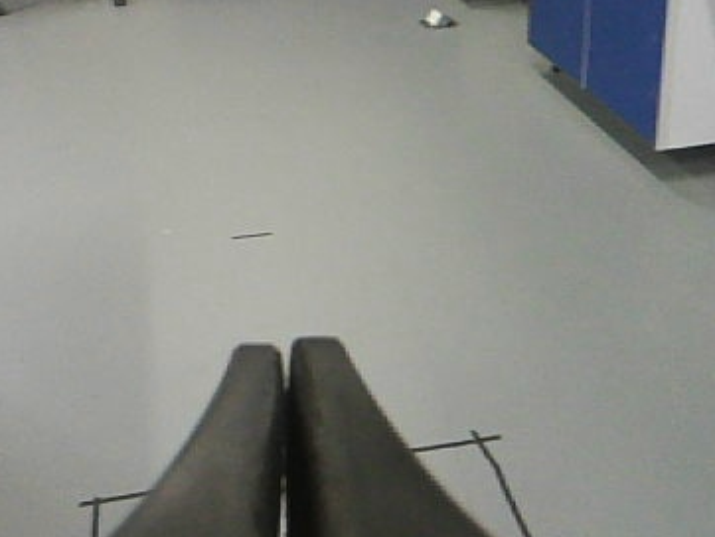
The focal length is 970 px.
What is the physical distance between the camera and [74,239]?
2.153 m

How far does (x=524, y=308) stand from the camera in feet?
6.067

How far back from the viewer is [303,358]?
11.3cm

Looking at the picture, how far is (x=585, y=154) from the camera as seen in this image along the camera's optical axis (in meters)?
2.385

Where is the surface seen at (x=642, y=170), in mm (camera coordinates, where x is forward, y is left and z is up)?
(2297, -654, 228)

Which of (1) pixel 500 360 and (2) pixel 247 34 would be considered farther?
(2) pixel 247 34

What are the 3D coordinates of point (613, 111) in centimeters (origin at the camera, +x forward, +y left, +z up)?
(240.2, -61.9, 38.3)

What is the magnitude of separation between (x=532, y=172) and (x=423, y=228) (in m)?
0.359

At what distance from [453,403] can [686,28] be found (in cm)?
100.4

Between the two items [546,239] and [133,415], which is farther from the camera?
[546,239]

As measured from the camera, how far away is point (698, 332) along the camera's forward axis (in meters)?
1.768

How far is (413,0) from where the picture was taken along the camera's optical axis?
3545mm

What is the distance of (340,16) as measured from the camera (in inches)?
135.06

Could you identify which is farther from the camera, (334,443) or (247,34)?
(247,34)

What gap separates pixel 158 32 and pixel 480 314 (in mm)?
2041

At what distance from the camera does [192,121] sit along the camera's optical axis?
106.00 inches

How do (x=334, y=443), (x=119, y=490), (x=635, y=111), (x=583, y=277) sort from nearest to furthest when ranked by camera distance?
(x=334, y=443), (x=119, y=490), (x=583, y=277), (x=635, y=111)

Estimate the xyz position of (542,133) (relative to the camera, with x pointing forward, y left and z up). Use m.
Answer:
(2.501, -0.468, 0.345)

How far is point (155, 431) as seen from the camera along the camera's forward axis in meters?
1.598

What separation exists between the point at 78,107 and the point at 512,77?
50.60 inches

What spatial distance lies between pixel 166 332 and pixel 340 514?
1790 millimetres

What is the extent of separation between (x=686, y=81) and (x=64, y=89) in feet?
6.005

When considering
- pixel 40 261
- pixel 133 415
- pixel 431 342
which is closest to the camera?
pixel 133 415
